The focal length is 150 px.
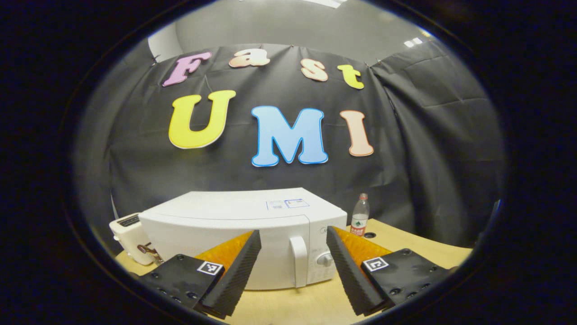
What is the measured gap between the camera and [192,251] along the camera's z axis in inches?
6.71

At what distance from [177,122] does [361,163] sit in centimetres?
98.6

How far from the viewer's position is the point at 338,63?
815mm

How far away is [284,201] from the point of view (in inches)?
13.42

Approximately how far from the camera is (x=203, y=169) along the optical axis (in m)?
0.54

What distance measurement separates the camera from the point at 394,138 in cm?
81.7

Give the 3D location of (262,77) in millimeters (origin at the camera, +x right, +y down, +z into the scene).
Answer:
(-149, -543, 644)

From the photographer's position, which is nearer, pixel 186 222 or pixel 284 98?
pixel 186 222

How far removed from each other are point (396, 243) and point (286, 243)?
50.6cm

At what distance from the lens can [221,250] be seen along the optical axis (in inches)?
3.53

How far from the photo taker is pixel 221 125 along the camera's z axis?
0.57 metres

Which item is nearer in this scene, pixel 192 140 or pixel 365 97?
pixel 192 140

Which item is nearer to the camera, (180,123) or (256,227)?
(256,227)

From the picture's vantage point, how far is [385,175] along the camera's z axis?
0.75m

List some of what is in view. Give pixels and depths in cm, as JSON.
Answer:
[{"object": "microwave", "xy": [240, 212], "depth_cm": 25.9}]

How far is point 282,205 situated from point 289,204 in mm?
18

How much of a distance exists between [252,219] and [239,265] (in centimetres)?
15.6

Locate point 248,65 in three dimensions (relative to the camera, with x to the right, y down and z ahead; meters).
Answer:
(-0.241, -0.669, 0.633)
